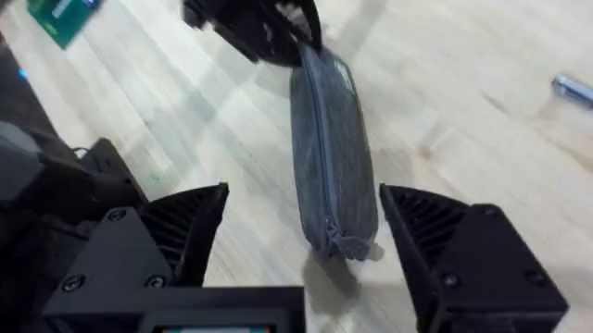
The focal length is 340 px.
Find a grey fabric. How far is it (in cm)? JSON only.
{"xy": [330, 143], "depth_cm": 30.0}
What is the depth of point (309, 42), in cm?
33.6
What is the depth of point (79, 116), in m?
0.547
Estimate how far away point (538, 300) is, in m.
0.100
